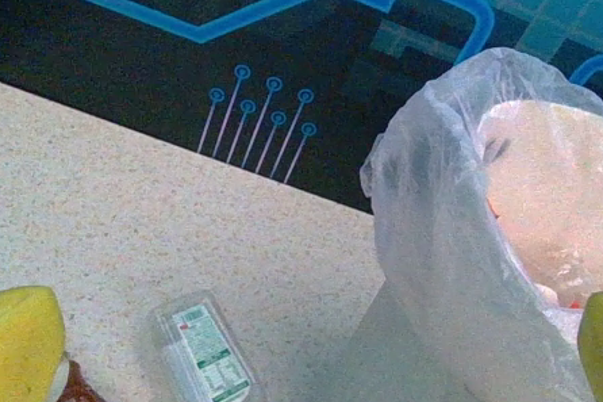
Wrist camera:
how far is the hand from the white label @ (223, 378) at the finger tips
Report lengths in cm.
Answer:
31.8
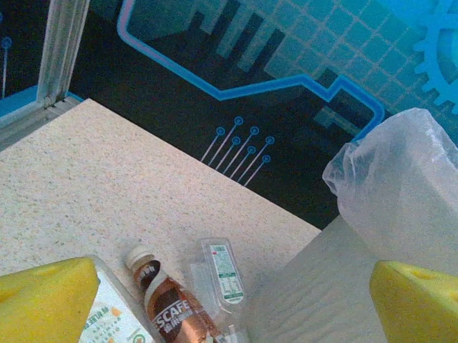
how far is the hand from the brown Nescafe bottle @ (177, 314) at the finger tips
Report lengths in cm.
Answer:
23.4
